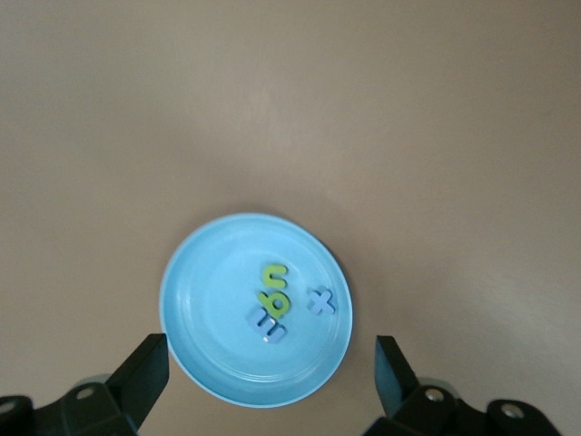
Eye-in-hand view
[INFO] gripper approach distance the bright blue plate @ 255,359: 204mm
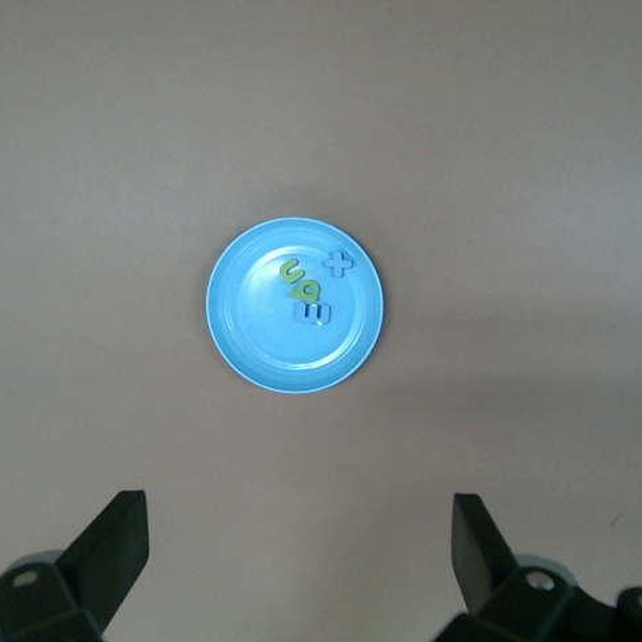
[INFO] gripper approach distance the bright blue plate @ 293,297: 445mm
